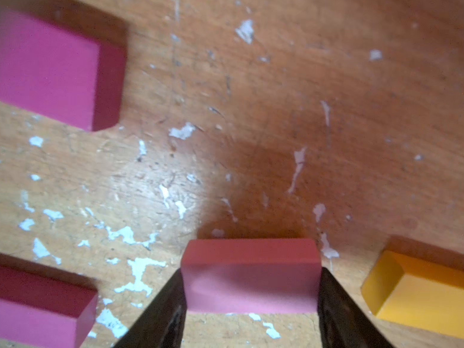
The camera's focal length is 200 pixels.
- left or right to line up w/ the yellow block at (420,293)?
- Right.
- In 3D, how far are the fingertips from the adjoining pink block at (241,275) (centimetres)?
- Around 1.2 cm.
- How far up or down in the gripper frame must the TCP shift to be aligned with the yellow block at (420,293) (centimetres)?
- Down 0.9 cm.
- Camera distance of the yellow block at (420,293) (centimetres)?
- Around 9.9 cm.
